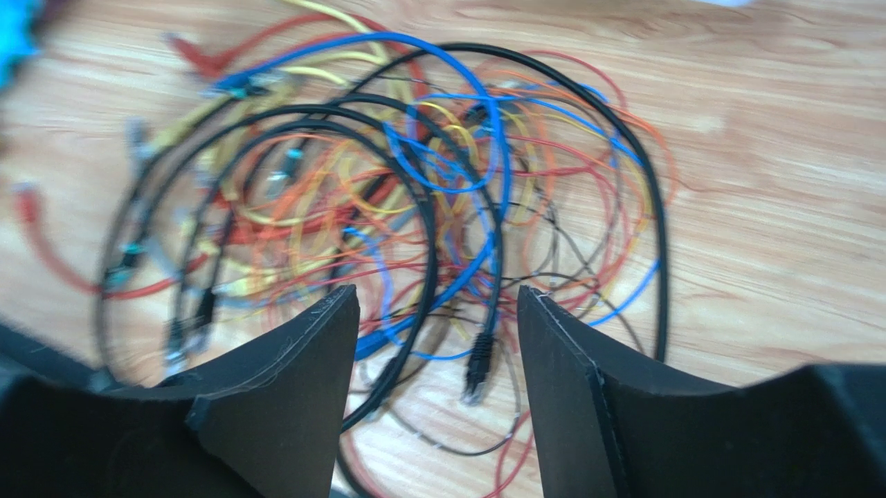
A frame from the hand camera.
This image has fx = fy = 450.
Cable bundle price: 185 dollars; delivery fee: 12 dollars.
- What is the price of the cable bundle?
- The cable bundle costs 185 dollars.
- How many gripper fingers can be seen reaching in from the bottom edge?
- There are two gripper fingers.
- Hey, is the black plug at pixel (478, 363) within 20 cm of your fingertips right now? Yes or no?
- Yes
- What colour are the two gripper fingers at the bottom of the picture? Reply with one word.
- Black
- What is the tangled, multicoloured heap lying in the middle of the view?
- A pile of cables and wires
